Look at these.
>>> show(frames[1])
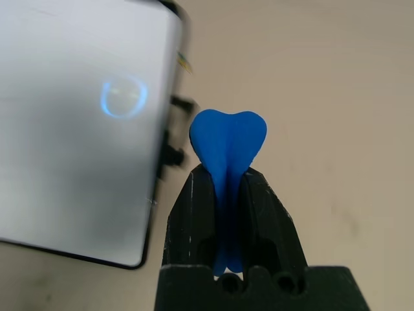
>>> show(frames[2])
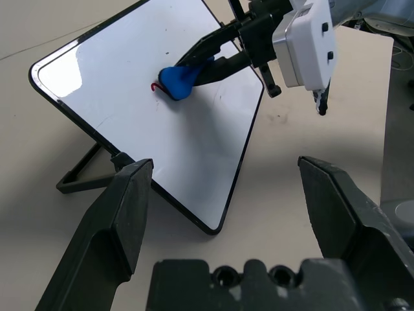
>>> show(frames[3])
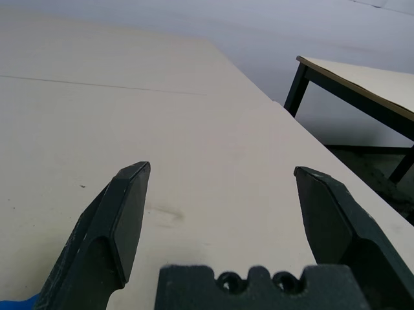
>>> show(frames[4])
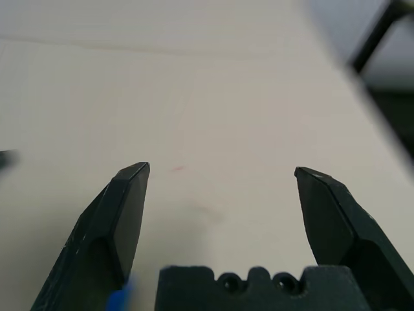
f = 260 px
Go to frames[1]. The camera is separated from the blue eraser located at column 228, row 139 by 0.114 metres.
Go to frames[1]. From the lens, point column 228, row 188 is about 0.109 metres away.
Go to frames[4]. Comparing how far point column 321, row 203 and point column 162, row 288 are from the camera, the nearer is point column 162, row 288.
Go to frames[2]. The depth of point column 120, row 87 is 0.226 metres.
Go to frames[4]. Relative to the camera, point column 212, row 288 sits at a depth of 0.062 metres.
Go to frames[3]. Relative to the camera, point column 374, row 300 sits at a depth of 0.071 metres.
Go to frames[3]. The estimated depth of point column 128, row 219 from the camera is 0.090 metres.
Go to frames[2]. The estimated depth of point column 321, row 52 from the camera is 0.177 metres.
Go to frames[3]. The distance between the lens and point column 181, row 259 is 0.159 metres.
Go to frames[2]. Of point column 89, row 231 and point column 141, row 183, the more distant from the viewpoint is point column 141, row 183.
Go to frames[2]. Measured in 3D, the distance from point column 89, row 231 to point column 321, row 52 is 0.181 metres.
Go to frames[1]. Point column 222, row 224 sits 0.106 metres from the camera.
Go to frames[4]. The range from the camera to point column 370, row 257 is 0.076 metres.
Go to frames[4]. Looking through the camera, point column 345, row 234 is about 0.081 metres away.
